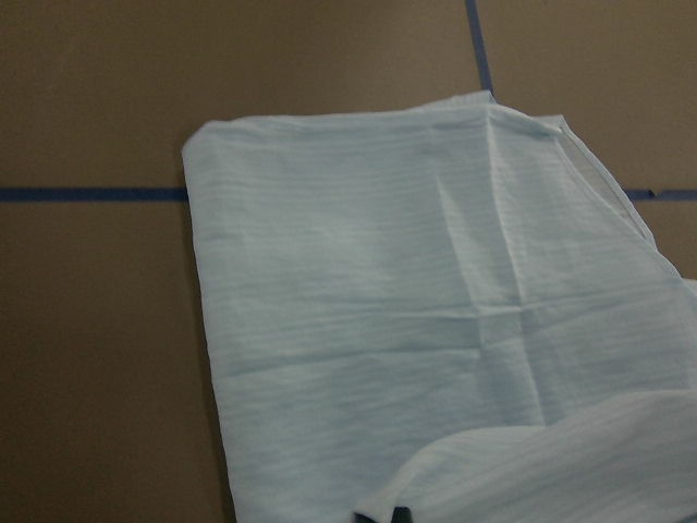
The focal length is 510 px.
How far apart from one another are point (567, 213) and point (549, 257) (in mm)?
44

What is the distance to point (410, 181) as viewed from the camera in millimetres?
360

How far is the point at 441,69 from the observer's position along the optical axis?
414 millimetres

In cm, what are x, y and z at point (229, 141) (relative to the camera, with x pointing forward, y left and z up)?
(33.8, 8.0, 8.2)

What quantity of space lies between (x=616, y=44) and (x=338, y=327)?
0.384 meters

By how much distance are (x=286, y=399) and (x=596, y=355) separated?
21.1cm

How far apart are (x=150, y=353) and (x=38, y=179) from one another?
129mm

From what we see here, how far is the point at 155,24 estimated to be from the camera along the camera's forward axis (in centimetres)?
36.3

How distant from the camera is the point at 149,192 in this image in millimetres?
319

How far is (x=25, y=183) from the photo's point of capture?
0.306 metres

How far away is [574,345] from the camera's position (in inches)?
13.58

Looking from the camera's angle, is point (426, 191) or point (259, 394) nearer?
point (259, 394)

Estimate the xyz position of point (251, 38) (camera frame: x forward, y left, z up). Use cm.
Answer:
(38.5, 7.5, 17.2)

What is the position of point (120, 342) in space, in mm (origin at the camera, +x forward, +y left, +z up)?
(290, 131, -45)

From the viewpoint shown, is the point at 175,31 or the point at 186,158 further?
the point at 175,31

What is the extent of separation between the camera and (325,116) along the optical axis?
1.197 feet

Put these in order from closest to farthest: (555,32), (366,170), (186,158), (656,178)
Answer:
(186,158) → (366,170) → (656,178) → (555,32)

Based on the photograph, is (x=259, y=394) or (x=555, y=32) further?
(x=555, y=32)

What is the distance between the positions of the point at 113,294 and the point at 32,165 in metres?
0.098

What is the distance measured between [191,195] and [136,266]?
5.5 cm

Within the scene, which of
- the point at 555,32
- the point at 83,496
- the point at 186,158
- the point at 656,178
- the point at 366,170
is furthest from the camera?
the point at 555,32

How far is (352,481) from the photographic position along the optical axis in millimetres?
283

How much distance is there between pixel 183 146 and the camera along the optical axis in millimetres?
334
